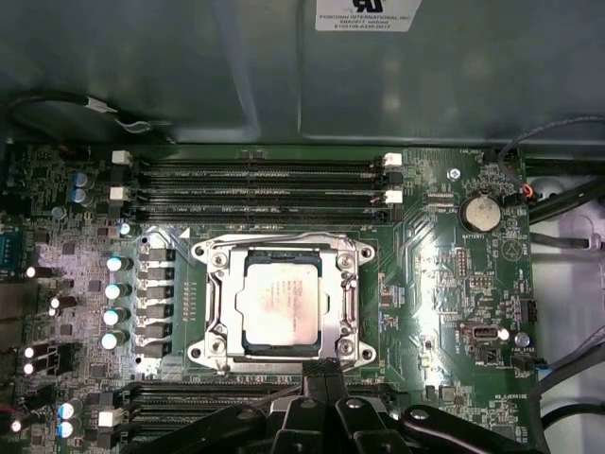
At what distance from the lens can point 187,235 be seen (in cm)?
21.2

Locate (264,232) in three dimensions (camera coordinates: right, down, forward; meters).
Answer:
(-0.021, 0.001, 0.212)

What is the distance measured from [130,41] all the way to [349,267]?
14.4cm

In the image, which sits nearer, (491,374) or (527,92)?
(527,92)

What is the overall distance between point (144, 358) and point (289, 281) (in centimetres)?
9.1

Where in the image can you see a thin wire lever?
(275, 237)

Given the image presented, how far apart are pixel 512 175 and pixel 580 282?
8.8 cm

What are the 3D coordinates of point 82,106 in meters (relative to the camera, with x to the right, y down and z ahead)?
(-0.102, -0.058, 0.174)

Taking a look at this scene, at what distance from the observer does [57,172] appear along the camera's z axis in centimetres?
21.6

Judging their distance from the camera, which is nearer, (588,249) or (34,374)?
(34,374)

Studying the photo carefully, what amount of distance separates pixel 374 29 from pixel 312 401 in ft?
0.386

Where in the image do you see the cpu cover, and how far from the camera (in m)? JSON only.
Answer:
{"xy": [342, 303], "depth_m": 0.203}

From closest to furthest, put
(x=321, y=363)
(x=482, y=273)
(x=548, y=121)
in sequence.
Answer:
(x=321, y=363)
(x=548, y=121)
(x=482, y=273)

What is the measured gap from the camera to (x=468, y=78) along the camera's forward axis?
149 millimetres

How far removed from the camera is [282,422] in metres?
0.108

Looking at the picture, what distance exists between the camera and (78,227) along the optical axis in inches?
8.35

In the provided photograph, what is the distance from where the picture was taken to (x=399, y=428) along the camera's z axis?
107 millimetres

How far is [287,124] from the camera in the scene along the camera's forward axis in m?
0.197

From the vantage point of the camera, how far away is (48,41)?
131mm
